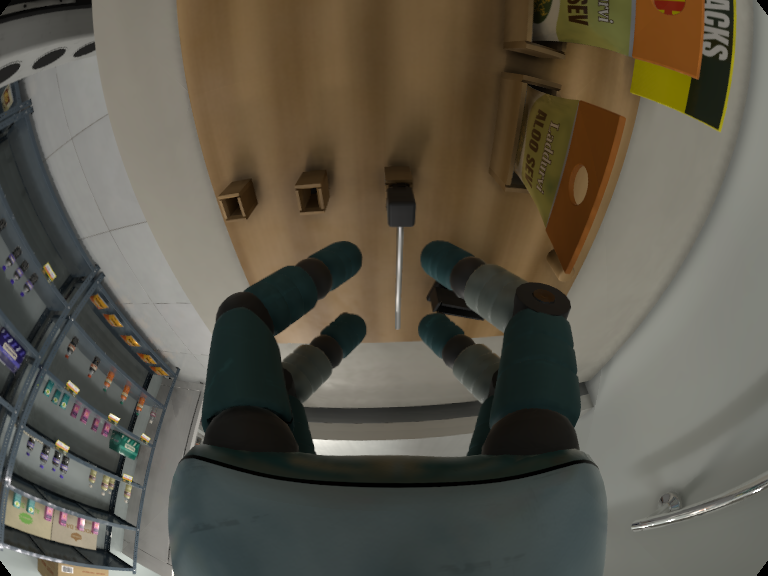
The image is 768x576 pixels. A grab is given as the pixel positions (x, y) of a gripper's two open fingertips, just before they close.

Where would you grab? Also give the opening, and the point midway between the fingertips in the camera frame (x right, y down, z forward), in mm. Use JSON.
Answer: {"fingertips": [[365, 187], [429, 187]], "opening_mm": 37, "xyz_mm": [8, -58, 157]}

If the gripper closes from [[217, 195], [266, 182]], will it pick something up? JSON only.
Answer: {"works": true}

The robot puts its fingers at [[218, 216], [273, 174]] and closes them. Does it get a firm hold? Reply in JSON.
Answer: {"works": true}

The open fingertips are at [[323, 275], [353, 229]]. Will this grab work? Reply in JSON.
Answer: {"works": false, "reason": "misses"}

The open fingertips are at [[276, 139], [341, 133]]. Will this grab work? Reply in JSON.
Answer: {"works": false, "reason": "misses"}

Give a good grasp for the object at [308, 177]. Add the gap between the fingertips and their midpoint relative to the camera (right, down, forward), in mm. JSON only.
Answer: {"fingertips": [[285, 190], [345, 185]], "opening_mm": 38, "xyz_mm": [-42, -61, 162]}

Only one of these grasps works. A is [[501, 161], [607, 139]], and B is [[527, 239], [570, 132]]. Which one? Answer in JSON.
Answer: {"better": "A", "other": "finger_hits_object"}

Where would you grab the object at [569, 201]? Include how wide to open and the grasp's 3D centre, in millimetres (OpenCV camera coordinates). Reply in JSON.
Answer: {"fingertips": [[533, 244], [583, 75]], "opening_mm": 75, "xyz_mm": [67, -46, 86]}

